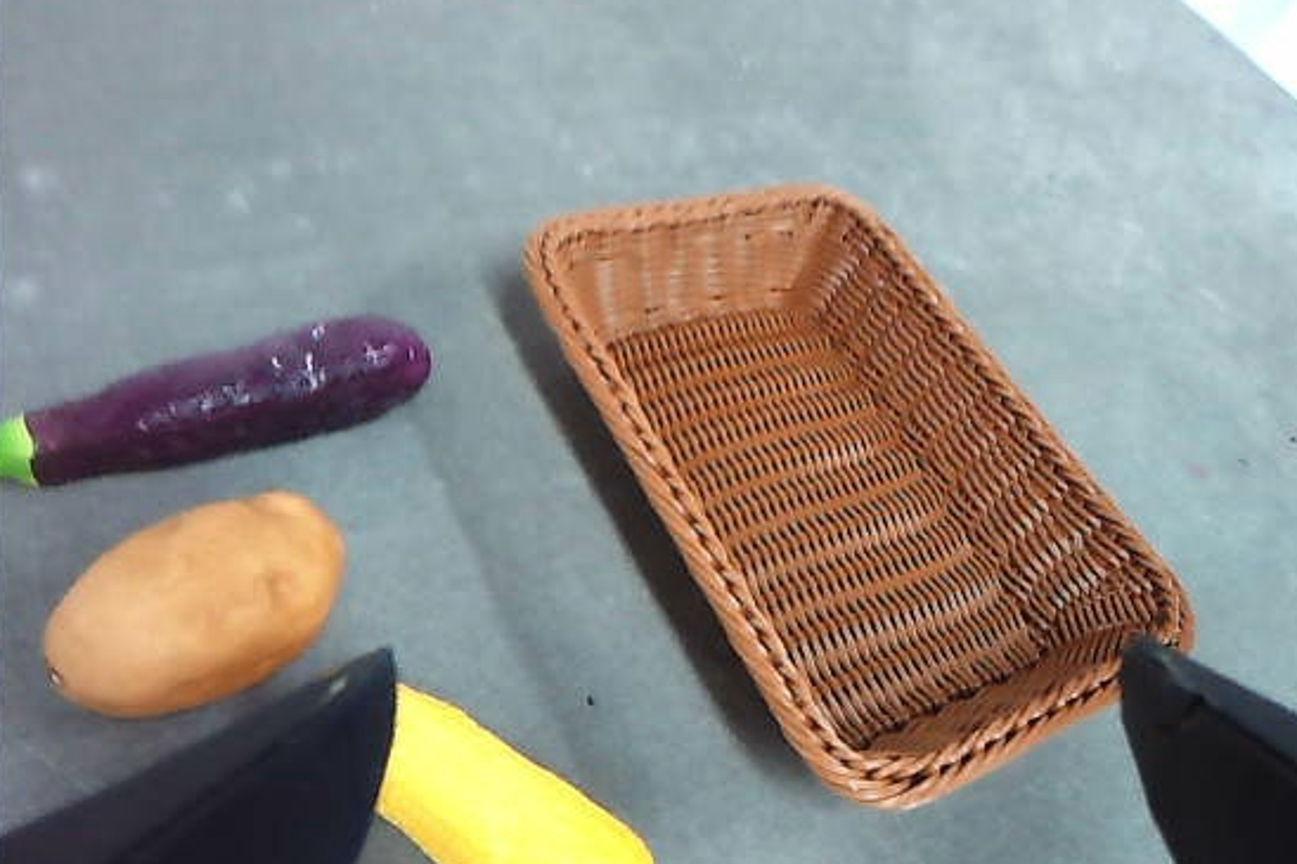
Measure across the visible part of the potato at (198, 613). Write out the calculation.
Actual span: about 6.0 cm
Edges: (159, 521), (232, 691)
Span in pixels = sqrt((232 - 159)^2 + (691 - 521)^2) = 185 px
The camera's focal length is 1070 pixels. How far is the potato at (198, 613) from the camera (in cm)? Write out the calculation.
Distance from the camera = focal length * actual span / span in pixels = 1070 * 6.0 / 185 = 34.7 cm
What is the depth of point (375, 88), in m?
0.601
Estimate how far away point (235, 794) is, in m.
0.096
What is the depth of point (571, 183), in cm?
60.4
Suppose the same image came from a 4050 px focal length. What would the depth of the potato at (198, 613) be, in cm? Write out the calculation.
Distance from the camera = focal length * actual span / span in pixels = 4050 * 6.0 / 185 = 131.4 cm
